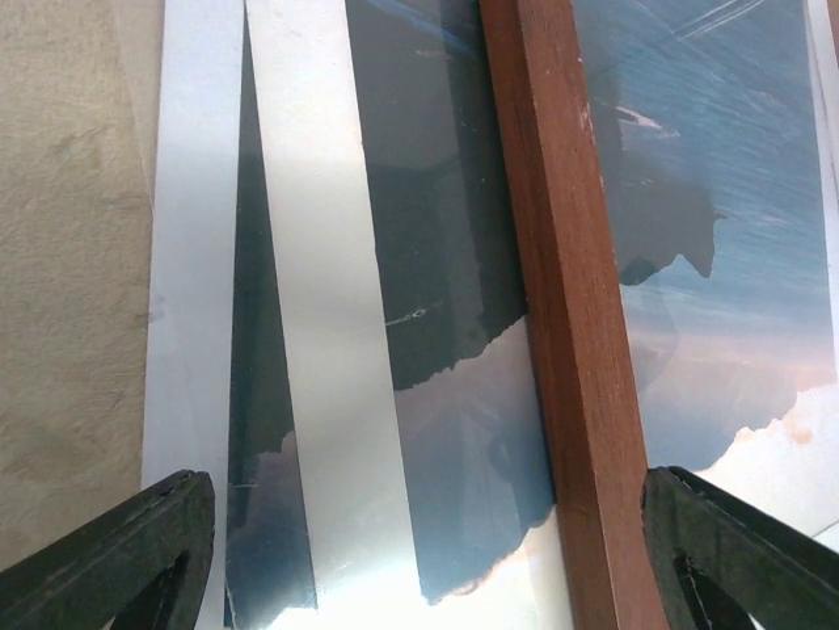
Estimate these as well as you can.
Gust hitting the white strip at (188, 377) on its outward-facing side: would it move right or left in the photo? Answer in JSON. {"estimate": "right"}
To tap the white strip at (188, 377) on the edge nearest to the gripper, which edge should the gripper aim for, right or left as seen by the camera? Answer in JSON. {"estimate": "right"}
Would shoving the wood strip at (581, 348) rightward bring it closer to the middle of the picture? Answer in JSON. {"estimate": "no"}
